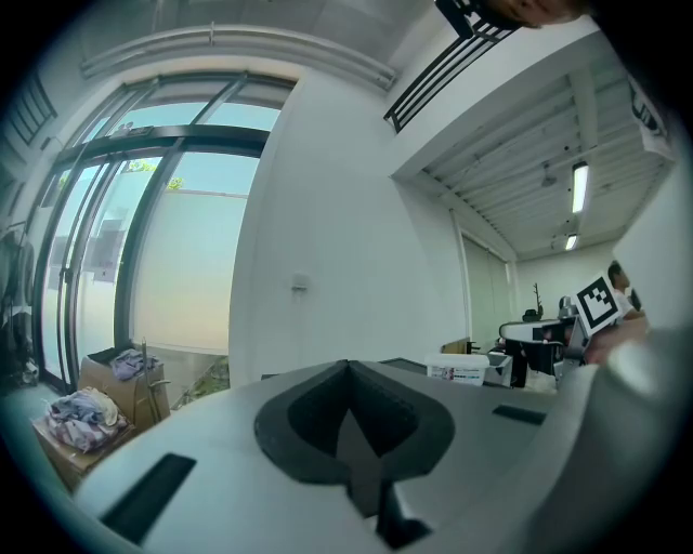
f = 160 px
How far does the camera sit from the spot at (x=210, y=350), in inches? Digits only.

33.9

What is the distance between the camera and the spot at (x=388, y=326), in inches? Digits only.

44.4

Which sits further from the lens, the spot at (x=416, y=297) or the spot at (x=450, y=223)?

spot at (x=450, y=223)

Assess if the spot at (x=240, y=319) is at a larger distance from the camera than the spot at (x=468, y=372). Yes or no?

yes

